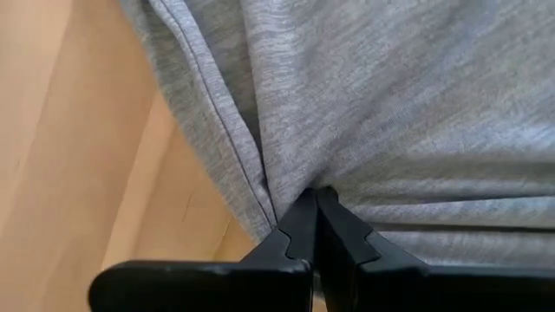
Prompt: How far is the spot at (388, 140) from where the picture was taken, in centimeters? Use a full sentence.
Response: The z-distance from the camera to the spot at (388, 140) is 10.0 cm.

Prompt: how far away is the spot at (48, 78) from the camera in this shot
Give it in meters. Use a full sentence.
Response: The depth of the spot at (48, 78) is 0.092 m.

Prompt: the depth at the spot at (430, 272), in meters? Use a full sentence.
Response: The camera sees the spot at (430, 272) at a depth of 0.035 m.

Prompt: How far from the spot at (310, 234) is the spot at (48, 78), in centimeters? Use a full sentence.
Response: distance from the spot at (48, 78) to the spot at (310, 234) is roughly 9.9 cm

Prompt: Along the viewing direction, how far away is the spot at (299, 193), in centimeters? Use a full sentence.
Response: From the lens, the spot at (299, 193) is about 9.9 cm away.

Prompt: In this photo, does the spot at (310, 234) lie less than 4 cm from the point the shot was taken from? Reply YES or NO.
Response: NO

